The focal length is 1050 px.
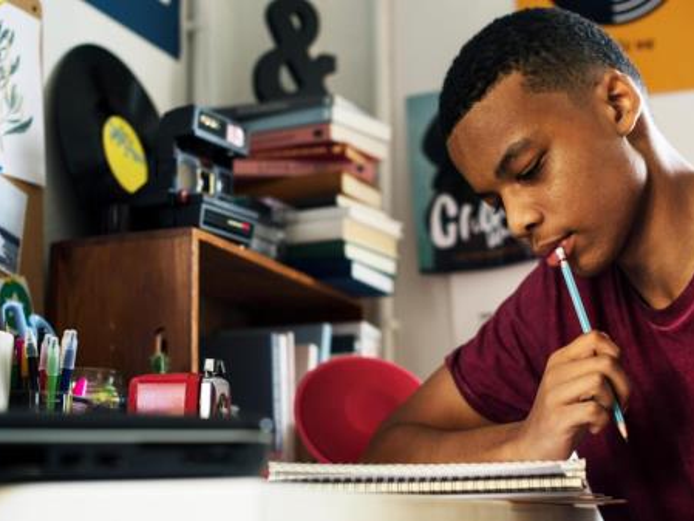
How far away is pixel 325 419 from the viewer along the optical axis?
1.56 m

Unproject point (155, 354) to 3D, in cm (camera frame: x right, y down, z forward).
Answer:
(-25, 13, 140)

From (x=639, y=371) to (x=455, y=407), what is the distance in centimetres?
24

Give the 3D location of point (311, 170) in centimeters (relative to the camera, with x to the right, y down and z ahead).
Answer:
(-6, -16, 190)

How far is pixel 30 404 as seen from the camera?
1117 mm

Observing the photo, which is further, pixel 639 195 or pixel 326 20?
pixel 326 20

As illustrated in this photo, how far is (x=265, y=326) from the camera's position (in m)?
2.02

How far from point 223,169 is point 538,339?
629 mm

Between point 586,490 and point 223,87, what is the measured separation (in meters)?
1.58

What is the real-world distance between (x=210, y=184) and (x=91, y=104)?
0.73 ft

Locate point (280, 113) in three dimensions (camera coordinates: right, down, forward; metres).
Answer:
(-0.12, -0.26, 1.89)

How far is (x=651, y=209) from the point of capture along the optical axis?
1141mm

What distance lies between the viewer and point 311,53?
2.21 metres

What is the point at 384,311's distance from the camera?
2.08 meters

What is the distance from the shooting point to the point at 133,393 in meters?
1.10

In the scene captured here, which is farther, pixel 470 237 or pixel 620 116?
pixel 470 237

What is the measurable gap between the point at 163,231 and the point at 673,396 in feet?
2.36

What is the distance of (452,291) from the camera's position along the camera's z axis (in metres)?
2.08

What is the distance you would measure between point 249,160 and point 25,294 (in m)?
0.60

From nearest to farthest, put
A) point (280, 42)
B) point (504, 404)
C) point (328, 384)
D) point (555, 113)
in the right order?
point (555, 113) → point (504, 404) → point (328, 384) → point (280, 42)

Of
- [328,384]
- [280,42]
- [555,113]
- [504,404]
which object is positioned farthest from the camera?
[280,42]

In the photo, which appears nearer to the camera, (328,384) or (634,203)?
(634,203)

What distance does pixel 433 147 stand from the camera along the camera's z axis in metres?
2.11
